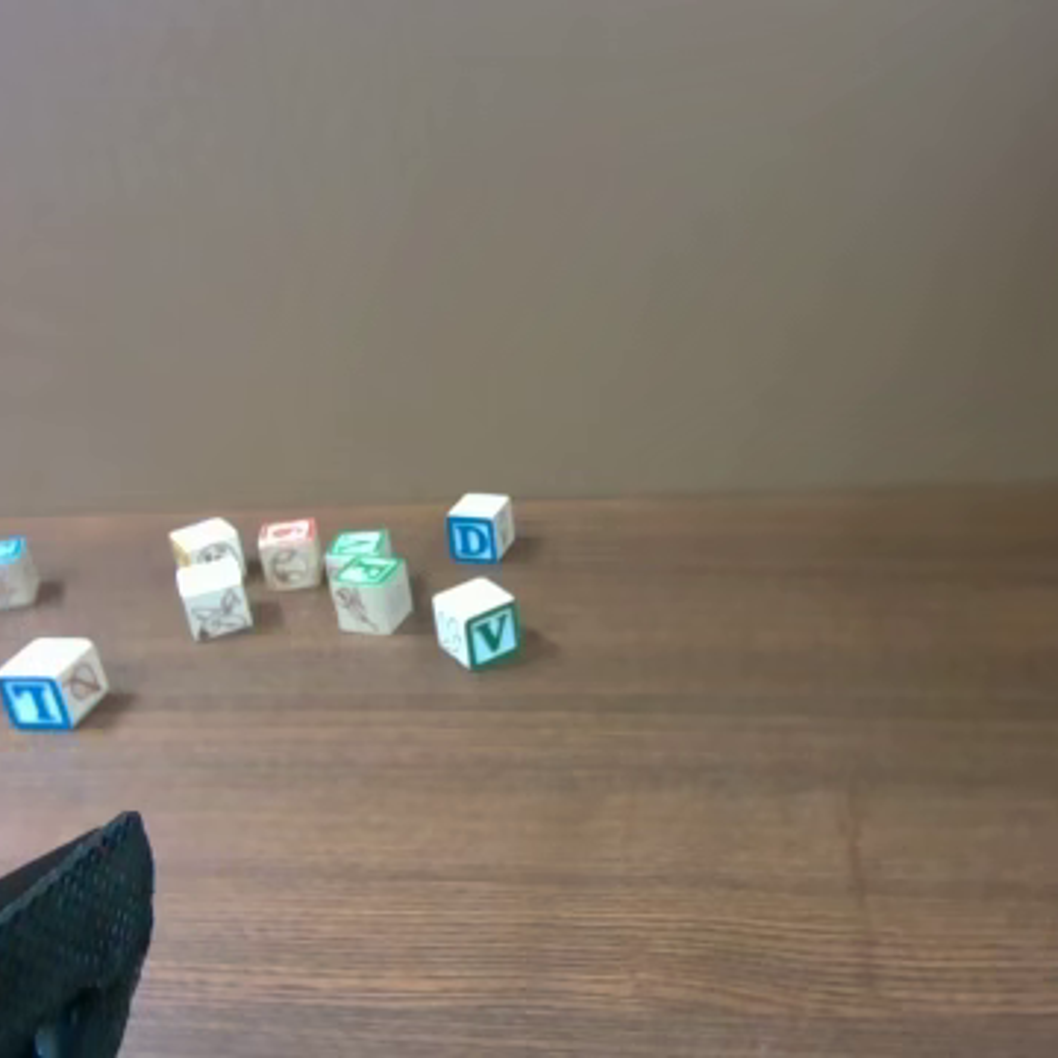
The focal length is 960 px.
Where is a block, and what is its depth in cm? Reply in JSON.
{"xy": [48, 680], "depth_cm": 41.8}
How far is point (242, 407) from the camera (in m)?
0.617
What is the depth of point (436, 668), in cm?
45.4
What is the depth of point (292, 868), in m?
0.343
